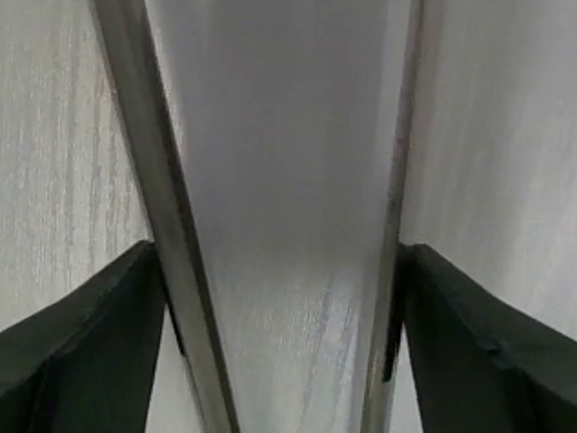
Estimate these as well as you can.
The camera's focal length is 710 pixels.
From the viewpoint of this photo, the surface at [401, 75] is 14 cm away.
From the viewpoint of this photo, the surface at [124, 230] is 15 cm away.
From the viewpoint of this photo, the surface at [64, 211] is 15 cm away.
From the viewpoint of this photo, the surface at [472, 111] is 14 cm away.
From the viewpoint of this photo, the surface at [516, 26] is 13 cm away.
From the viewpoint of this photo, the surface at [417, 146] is 14 cm away.
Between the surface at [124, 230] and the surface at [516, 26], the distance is 9 cm.
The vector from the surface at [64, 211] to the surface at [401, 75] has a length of 8 cm.
